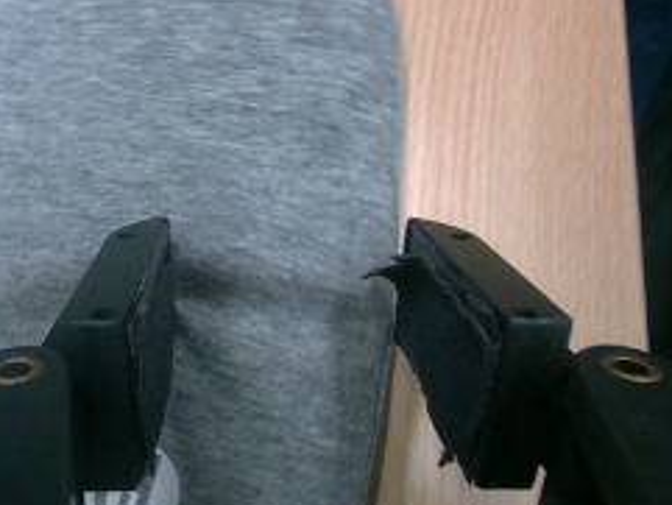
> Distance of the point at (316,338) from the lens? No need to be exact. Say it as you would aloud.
Five inches.
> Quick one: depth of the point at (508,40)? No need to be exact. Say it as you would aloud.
Seven inches.
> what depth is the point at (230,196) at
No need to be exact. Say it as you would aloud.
Five inches.
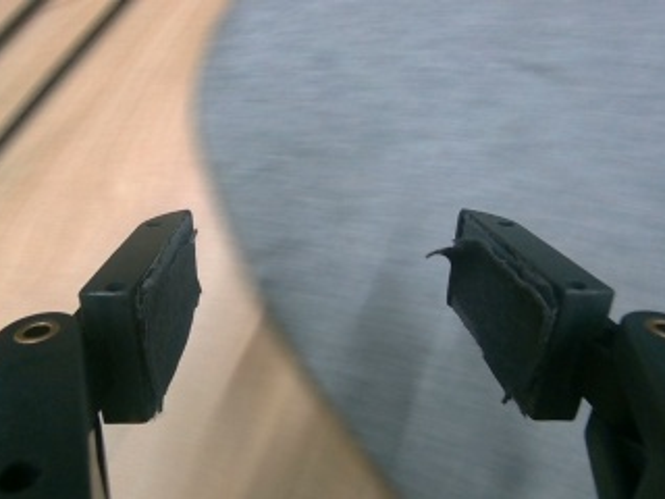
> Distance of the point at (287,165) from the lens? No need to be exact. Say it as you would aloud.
Six inches.
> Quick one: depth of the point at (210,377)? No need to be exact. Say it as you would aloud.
Five inches.
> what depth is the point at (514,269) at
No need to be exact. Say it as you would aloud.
Three inches.
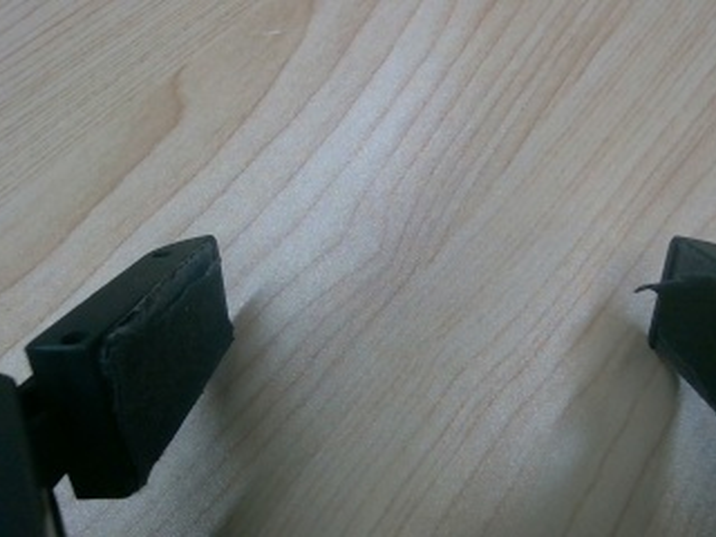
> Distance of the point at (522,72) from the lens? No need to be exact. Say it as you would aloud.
Five inches.
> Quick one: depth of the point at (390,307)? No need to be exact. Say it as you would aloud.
Four inches.
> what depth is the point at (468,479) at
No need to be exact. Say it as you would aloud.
Three inches.
